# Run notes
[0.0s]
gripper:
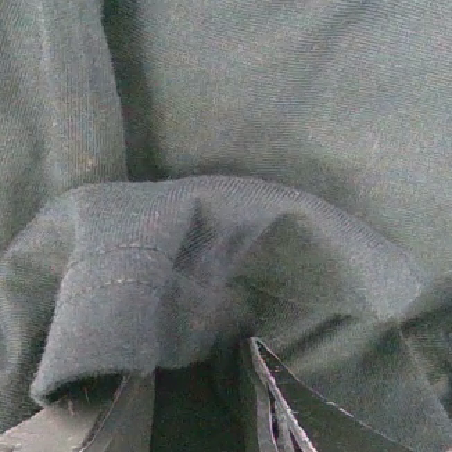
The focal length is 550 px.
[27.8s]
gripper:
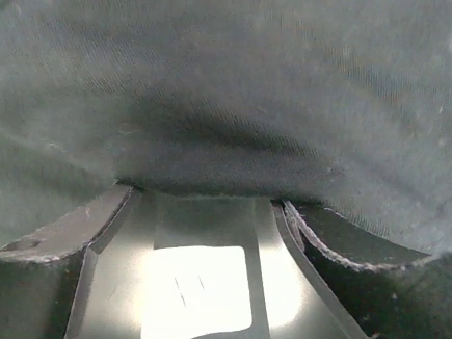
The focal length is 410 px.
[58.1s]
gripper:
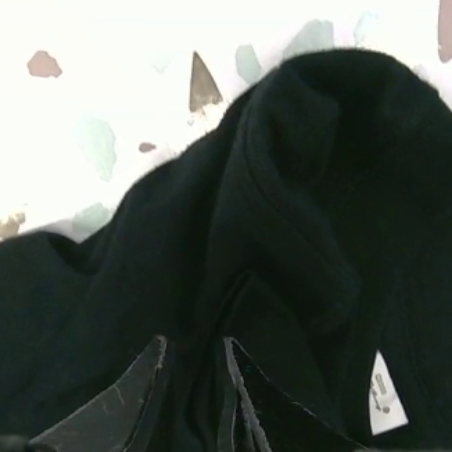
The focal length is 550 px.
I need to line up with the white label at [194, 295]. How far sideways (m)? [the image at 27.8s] left 0.004
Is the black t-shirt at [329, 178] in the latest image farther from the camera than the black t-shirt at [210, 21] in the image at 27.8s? Yes.
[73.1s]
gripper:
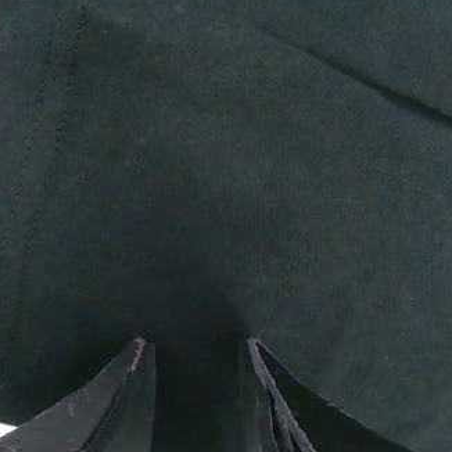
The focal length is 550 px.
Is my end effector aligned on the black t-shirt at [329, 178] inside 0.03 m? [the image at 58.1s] No.
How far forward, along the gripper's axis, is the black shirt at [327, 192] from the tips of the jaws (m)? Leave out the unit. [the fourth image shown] 0.027
